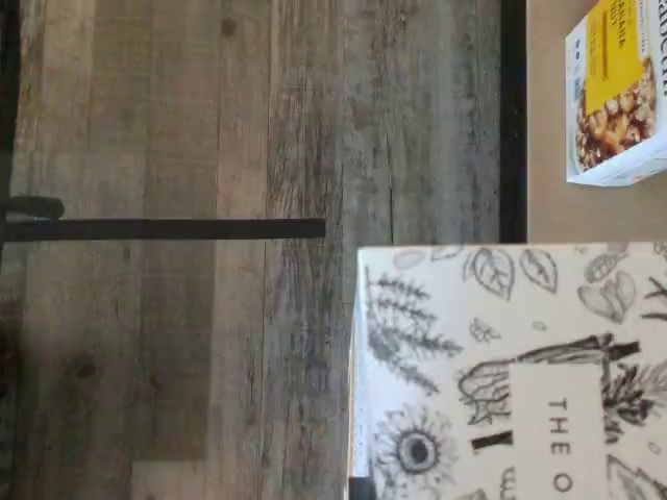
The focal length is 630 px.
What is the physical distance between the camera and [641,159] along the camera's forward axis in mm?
455

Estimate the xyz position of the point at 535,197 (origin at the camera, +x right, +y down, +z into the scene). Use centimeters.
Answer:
(16.4, -5.4, 53.6)

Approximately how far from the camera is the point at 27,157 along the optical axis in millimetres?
580

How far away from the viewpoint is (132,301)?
57.1 centimetres

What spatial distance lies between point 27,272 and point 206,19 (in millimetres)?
289

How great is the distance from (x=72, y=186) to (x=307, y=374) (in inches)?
10.86

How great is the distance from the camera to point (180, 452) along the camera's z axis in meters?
0.558

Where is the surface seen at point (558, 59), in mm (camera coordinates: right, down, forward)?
(188, -176, 552)

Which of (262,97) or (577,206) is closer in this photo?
(577,206)

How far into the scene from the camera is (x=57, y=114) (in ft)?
1.927

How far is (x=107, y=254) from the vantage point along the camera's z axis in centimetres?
57.4

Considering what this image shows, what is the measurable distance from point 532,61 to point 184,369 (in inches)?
16.15

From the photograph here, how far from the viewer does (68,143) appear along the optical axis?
0.585m

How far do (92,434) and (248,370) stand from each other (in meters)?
0.145

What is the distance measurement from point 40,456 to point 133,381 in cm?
9.9

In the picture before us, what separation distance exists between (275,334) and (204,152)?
0.184 m

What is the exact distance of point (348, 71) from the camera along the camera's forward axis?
0.613 m

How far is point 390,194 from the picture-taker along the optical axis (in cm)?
60.2

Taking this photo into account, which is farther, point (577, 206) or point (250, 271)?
point (250, 271)

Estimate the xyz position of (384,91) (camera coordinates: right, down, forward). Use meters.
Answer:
(0.041, -0.166, 0.614)
